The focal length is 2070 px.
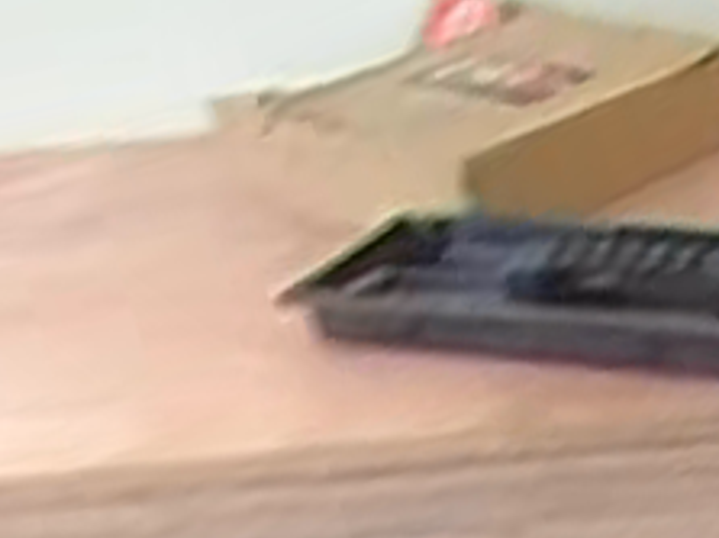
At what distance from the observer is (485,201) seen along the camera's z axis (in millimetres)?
1275

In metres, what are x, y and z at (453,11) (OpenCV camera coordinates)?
(0.068, -0.188, 1.512)

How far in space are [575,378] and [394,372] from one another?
0.104 metres

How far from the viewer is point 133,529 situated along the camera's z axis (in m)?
1.107

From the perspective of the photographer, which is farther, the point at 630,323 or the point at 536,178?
the point at 536,178

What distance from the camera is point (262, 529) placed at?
1.094 metres

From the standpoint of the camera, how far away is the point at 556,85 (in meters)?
1.372

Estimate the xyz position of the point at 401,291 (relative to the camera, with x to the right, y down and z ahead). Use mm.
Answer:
(24, 13, 1186)

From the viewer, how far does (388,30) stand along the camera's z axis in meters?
1.592

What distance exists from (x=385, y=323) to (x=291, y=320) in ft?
0.172

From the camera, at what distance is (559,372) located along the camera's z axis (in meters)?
1.088

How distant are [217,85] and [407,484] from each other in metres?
0.466

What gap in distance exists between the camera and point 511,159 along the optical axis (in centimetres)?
127.9

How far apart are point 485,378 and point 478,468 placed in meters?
0.050

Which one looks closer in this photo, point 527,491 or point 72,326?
point 527,491

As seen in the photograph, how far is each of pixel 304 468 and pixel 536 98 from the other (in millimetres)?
382

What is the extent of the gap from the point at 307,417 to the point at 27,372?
0.199 m

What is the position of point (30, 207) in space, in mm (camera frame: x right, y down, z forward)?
(-222, -42, 1456)

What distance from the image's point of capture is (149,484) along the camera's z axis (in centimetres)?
110.2

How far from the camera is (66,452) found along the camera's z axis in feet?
3.609

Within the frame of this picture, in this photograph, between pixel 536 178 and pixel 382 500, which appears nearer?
pixel 382 500
